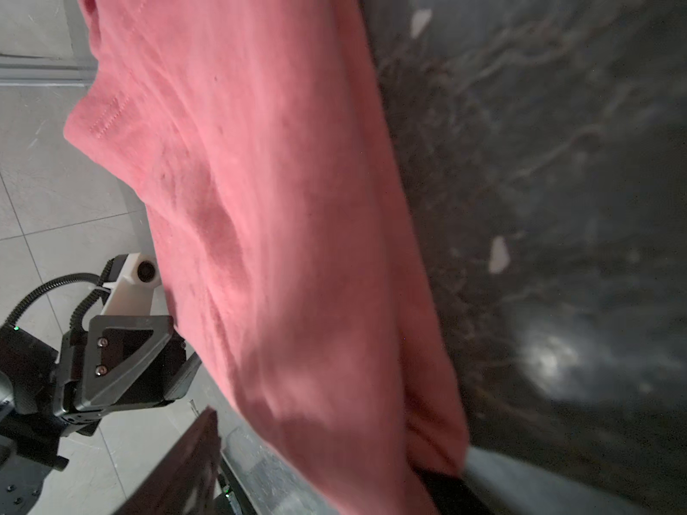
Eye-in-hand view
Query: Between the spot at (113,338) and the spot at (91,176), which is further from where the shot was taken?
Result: the spot at (91,176)
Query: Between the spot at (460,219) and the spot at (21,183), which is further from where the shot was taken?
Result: the spot at (21,183)
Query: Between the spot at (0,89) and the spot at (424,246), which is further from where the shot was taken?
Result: the spot at (0,89)
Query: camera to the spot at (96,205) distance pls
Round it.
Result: approximately 56 cm
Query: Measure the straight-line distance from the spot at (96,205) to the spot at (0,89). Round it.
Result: approximately 25 cm
